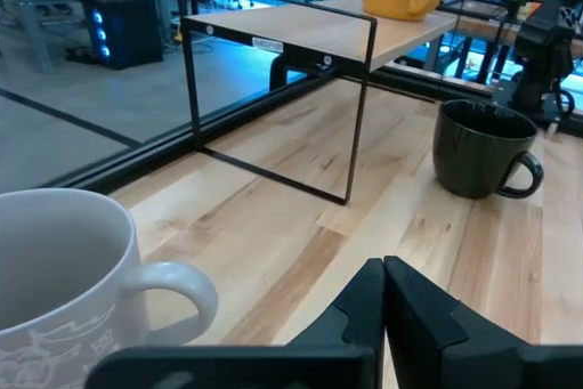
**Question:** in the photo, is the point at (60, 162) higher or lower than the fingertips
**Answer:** higher

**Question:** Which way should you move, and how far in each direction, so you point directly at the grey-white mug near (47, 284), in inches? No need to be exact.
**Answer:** left 8, then down 3

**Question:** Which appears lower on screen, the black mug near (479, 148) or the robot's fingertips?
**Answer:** the robot's fingertips

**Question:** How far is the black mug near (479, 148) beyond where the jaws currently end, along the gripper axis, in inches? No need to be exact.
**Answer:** 11

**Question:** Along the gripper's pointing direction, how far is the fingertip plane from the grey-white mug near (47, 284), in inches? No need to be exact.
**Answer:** 4

